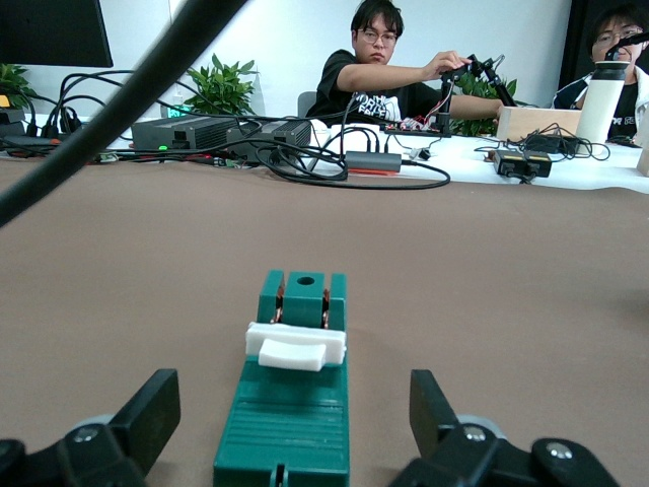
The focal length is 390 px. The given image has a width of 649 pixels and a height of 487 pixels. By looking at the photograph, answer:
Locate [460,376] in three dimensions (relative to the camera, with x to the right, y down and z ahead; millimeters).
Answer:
(70, 68, 207)

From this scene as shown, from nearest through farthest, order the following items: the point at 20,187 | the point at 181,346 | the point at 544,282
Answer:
the point at 20,187 → the point at 181,346 → the point at 544,282

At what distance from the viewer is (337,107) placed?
160.8cm

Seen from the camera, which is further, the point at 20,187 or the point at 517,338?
the point at 517,338

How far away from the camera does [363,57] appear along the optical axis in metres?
1.572

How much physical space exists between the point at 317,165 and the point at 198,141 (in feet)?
0.745

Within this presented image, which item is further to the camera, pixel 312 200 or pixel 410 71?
pixel 410 71

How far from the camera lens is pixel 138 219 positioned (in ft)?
1.335

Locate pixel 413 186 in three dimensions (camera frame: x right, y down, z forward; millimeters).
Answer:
(122, -88, 559)

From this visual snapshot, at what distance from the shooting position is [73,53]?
0.734 metres

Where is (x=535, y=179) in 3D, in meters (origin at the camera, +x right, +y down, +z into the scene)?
(0.377, -0.125, 0.706)

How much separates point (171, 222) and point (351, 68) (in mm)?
1303

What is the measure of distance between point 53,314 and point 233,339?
0.119m

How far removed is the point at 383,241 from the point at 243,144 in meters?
0.379

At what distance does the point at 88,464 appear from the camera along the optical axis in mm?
94

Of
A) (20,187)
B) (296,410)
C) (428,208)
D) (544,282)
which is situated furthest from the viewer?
(428,208)

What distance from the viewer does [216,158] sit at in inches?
25.79

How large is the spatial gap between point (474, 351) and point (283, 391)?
12.7cm

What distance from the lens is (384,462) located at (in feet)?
0.519

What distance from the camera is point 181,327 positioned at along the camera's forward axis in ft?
0.779

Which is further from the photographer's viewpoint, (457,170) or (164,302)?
(457,170)

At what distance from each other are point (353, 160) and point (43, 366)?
537mm

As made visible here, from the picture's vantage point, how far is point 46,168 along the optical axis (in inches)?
4.10
